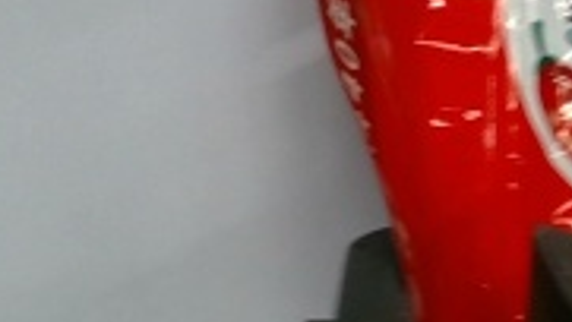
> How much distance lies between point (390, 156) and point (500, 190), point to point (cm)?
About 2.1 cm
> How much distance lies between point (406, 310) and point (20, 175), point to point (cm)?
About 8.6 cm
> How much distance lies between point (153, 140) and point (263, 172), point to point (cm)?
About 2.2 cm
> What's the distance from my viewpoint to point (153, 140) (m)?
About 0.136 m
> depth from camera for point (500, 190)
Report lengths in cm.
About 11.8 cm
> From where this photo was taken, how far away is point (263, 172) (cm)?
About 13.1 cm
